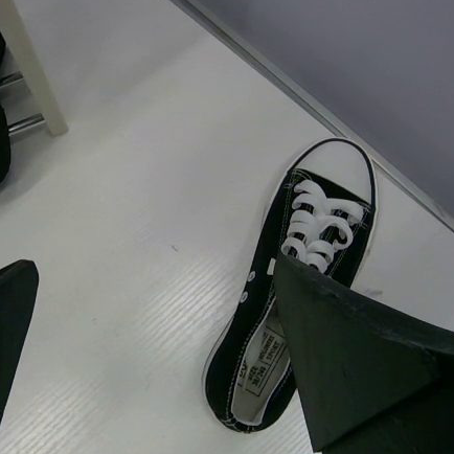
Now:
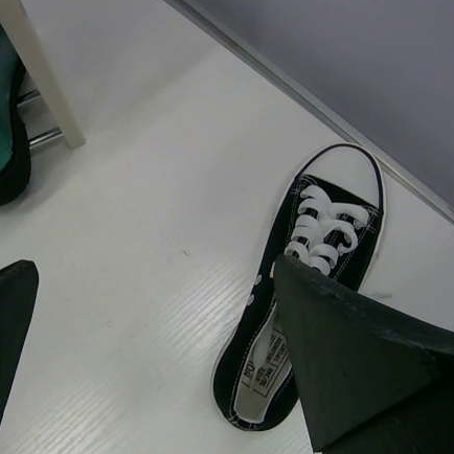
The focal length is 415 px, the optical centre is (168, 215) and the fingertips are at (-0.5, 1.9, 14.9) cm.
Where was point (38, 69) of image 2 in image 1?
[22, 49]
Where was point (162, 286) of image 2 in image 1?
[150, 282]
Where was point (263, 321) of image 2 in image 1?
[259, 319]
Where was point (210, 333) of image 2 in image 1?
[200, 331]
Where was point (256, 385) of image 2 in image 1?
[249, 384]
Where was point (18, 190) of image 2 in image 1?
out of view
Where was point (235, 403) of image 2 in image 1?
[232, 404]
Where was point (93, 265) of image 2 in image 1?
[77, 260]
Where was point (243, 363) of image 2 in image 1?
[239, 362]
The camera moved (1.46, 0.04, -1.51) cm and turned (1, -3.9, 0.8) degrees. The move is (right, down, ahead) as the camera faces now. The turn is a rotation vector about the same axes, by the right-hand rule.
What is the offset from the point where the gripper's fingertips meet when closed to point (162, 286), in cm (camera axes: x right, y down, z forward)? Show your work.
In image 1: (150, 282)
Lens distortion: small
Without the rotation = (150, 282) rotated by (-1, 3.9, -0.8) degrees = (179, 289)
Shift in x = 179 - 162 = 17 px
Pixels from centre = 179 - 168 = 11 px
Depth = (focal length · move right - pixels from centre · move ahead) / shift = (415 · 1.46 - 11 · (-1.51)) / 17 = (605.9 - (-16.61)) / 17 = 622.51 / 17 = 36.6 cm
Right of the camera = (x - centre x) · depth / focal length = (162 - 168) · 36.6 / 415 = -0.5 cm
Down from the camera = (y - centre y) · depth / focal length = (286 - 215) · 36.6 / 415 = 6.3 cm
From the fingertips = (right, down, depth) - fingertips = (-0.5, 6.3, 36.6) - (-0.5, 1.9, 14.9) = (0.0, 4.4, 21.7) cm
If I closed now, would that point be between the fingertips? no
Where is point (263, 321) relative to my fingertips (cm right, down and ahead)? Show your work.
In image 1: (259, 319)
Lens distortion: small
Without the rotation = (259, 319) rotated by (-1, 3.9, -0.8) degrees = (291, 327)
Shift in x = 291 - 263 = 28 px
Pixels from centre = 291 - 168 = 123 px
Depth = (focal length · move right - pixels from centre · move ahead) / shift = (415 · 1.46 - 123 · (-1.51)) / 28 = (605.9 - (-185.73)) / 28 = 791.63 / 28 = 28.3 cm
Right of the camera = (x - centre x) · depth / focal length = (263 - 168) · 28.3 / 415 = 6.5 cm
Down from the camera = (y - centre y) · depth / focal length = (321 - 215) · 28.3 / 415 = 7.2 cm
From the fingertips = (right, down, depth) - fingertips = (6.5, 7.2, 28.3) - (-0.5, 1.9, 14.9) = (7.0, 5.3, 13.4) cm
If I closed now, would that point be between the fingertips? no
